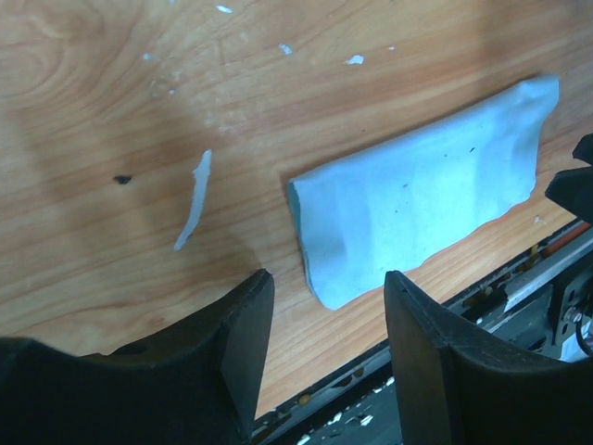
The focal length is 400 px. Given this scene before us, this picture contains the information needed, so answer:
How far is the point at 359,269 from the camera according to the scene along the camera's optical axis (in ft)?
0.568

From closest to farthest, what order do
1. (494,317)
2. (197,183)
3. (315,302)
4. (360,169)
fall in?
(197,183) → (360,169) → (315,302) → (494,317)

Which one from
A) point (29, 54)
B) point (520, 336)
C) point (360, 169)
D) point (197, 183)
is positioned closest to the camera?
point (29, 54)

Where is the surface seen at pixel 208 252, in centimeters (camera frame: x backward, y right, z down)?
(-13.9, -3.0, 1.0)

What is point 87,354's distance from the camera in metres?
0.134

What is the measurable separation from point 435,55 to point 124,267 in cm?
13.4

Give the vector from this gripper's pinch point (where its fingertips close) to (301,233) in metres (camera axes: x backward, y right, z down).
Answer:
(-0.001, -0.010, -0.016)

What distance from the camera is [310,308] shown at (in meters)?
0.172

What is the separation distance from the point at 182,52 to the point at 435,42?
0.094 metres

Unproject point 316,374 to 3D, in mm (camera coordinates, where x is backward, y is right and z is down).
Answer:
(-190, 10, 72)

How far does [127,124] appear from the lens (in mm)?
113

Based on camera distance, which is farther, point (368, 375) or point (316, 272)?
point (368, 375)

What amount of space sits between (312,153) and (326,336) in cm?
8.7

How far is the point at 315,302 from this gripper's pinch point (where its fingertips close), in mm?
27

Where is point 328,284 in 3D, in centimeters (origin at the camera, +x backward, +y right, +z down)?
(-16.8, 1.4, 2.6)

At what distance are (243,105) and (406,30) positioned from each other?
6.6 cm

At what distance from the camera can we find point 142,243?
128 mm

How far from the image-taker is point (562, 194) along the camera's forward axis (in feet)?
0.539

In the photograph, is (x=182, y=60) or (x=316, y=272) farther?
(x=316, y=272)

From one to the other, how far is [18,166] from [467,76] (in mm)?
159

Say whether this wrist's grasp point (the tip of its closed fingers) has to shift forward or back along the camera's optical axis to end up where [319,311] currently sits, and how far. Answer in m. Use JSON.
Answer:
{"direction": "forward", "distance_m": 0.026}

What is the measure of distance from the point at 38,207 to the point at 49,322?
3.6 cm

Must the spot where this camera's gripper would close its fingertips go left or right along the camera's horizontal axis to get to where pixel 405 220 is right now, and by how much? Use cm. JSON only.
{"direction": "right", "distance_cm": 3.7}

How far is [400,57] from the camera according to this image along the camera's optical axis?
0.471ft

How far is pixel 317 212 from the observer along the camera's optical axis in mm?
148

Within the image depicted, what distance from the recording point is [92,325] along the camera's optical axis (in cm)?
13.1

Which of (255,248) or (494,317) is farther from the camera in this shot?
(494,317)
